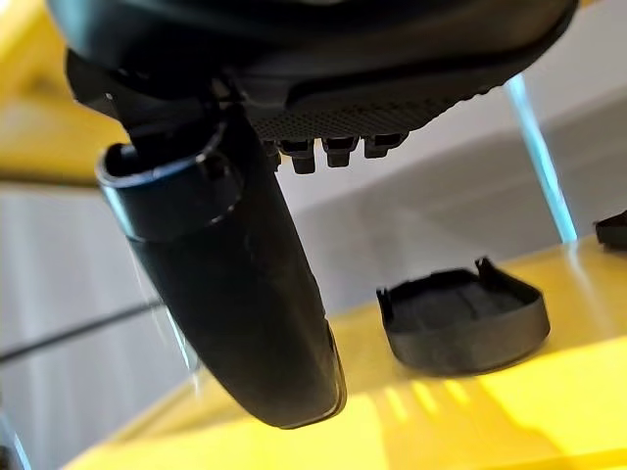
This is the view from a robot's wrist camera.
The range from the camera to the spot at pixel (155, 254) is 2.5 in.
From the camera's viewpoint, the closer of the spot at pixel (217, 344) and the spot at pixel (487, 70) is the spot at pixel (487, 70).
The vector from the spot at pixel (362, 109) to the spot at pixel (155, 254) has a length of 2.2 in.
